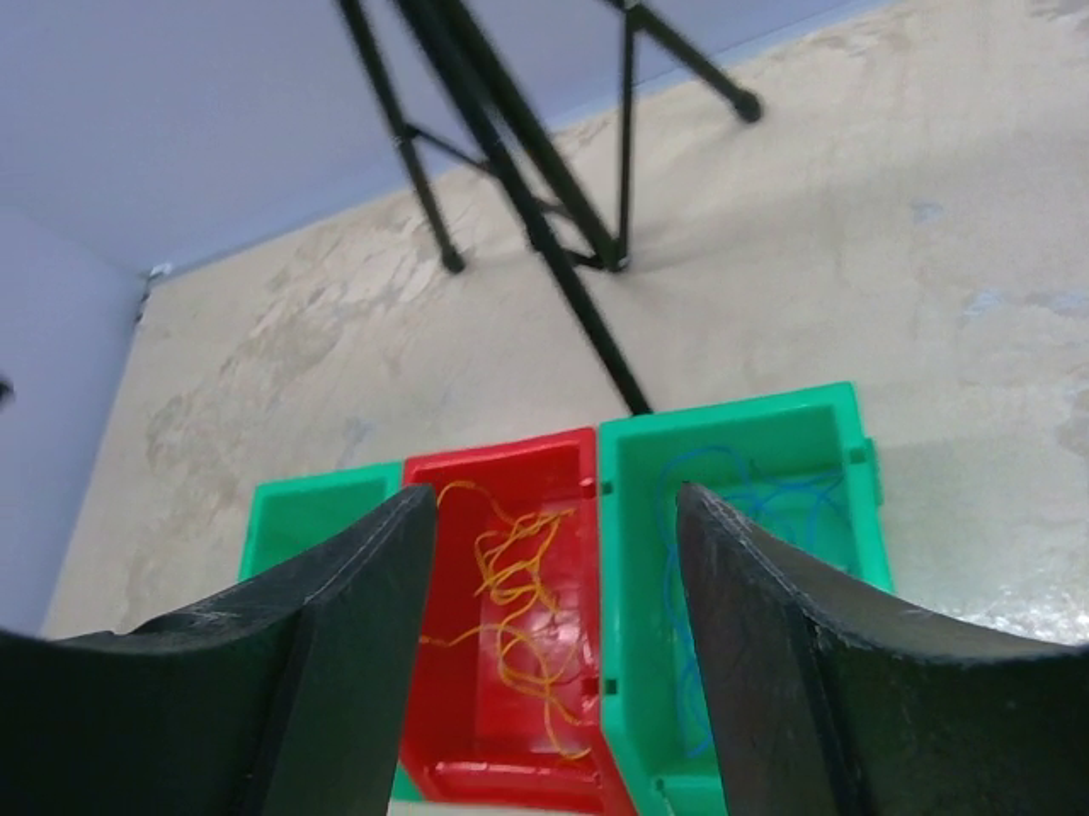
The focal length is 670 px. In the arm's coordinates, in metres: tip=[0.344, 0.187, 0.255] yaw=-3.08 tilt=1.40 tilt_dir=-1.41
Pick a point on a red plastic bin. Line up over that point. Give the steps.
Red plastic bin: at (478, 747)
Spot straight below the gripper: (778, 651)
Error right in the picture ≈ -0.170 m
Error up in the picture ≈ -0.041 m
Picture right, in the arm's axes = (cos(yaw), sin(yaw)) = (cos(-3.08), sin(-3.08)) = (-0.998, -0.062)
Picture up, in the arm's axes = (-sin(yaw), cos(yaw)) = (0.062, -0.998)
Move = error right × picture right + error up × picture up = -0.170 × (-0.998, -0.062) + (-0.041) × (0.062, -0.998) = (0.167, 0.051) m
New position = tip + move = (0.344, 0.187) + (0.167, 0.051) = (0.511, 0.238) m
Length of the move = √(0.167² + 0.051²) = 0.175 m
Already lined up (within 0.02 m)? 0.175 ≥ 0.02, so no
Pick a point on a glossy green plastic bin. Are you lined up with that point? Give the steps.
Glossy green plastic bin: at (296, 514)
Spot straight below the gripper: (778, 651)
Error right in the picture ≈ -0.284 m
Error up in the picture ≈ 0.098 m
Picture right, in the arm's axes = (cos(yaw), sin(yaw)) = (cos(-3.08), sin(-3.08)) = (-0.998, -0.062)
Picture up, in the arm's axes = (-sin(yaw), cos(yaw)) = (0.062, -0.998)
Move = error right × picture right + error up × picture up = -0.284 × (-0.998, -0.062) + 0.098 × (0.062, -0.998) = (0.290, -0.080) m
New position = tip + move = (0.344, 0.187) + (0.290, -0.080) = (0.634, 0.107) m
Length of the move = √(0.290² + (-0.080)²) = 0.301 m
Lined up (within 0.02 m)? 0.301 ≥ 0.02, so no
